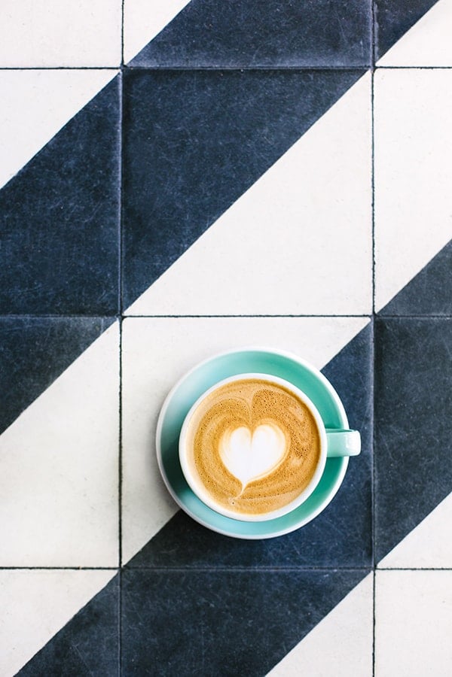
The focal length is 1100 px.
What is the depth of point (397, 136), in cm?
89.8
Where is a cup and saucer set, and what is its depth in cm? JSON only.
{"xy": [227, 371], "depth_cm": 85.8}
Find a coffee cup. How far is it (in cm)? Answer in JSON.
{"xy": [257, 447], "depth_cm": 82.0}
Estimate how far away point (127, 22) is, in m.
0.897
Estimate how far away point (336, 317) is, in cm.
89.4
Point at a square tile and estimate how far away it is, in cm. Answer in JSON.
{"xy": [145, 403], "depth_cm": 88.9}
